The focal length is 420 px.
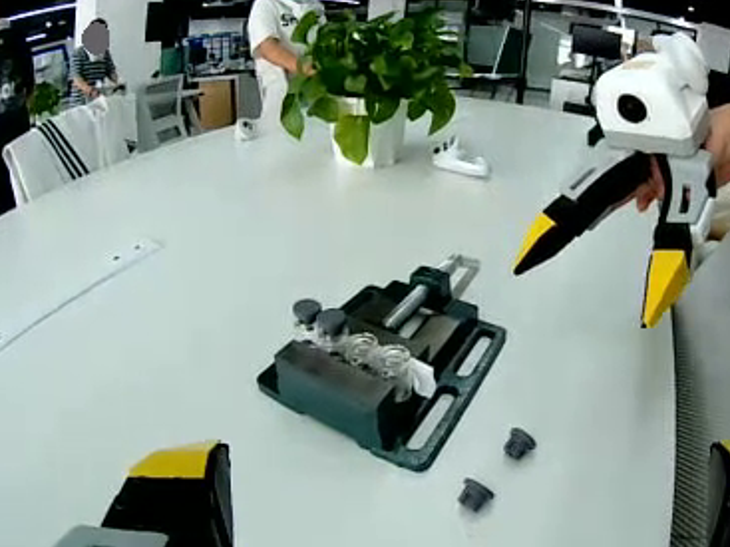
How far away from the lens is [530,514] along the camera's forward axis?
19.3 centimetres

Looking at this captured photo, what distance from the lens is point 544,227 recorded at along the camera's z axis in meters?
0.274

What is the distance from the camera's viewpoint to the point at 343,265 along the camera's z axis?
45.0 centimetres

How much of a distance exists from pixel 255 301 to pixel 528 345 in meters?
0.251

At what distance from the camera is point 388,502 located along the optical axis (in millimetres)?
212

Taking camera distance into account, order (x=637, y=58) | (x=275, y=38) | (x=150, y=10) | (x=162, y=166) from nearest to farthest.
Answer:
(x=637, y=58) < (x=162, y=166) < (x=275, y=38) < (x=150, y=10)

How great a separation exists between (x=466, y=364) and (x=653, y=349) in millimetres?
174

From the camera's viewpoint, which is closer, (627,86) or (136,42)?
(627,86)

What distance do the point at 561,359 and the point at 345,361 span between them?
0.176 meters

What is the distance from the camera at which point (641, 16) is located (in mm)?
3900

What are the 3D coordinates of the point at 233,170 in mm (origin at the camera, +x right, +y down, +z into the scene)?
(-270, -202, 800)

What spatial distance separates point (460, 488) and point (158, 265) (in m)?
0.414

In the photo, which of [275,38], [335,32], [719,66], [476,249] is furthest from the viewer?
[719,66]

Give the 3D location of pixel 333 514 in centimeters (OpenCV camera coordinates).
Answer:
(-2.4, 13.2, 20.7)

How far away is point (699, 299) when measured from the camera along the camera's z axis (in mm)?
312

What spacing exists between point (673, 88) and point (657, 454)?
9.81 inches

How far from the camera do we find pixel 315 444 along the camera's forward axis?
0.825 ft

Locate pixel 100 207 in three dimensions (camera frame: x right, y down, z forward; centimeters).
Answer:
(-50.4, -11.6, 66.6)

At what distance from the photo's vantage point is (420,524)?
198mm

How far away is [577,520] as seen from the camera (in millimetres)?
184

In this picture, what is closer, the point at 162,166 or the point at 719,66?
the point at 162,166

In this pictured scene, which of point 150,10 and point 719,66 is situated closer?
point 150,10

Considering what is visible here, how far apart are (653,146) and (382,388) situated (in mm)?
246
